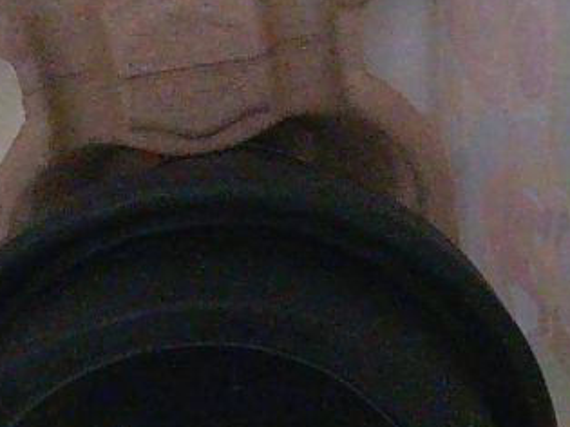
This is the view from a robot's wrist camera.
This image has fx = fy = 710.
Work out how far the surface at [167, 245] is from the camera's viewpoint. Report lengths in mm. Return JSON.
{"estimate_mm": 79}
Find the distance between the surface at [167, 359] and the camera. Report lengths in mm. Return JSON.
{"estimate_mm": 72}
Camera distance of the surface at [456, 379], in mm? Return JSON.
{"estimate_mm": 79}
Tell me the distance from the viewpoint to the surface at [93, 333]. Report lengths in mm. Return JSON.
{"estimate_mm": 69}
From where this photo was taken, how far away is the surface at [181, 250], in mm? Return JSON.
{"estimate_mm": 78}
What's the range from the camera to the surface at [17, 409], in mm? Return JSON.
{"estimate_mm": 70}
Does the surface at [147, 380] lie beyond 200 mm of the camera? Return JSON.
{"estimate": false}
